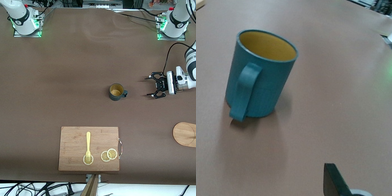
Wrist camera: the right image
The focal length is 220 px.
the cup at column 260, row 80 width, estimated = 73 millimeters
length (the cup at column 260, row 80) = 118 millimeters
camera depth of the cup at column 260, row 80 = 253 millimeters
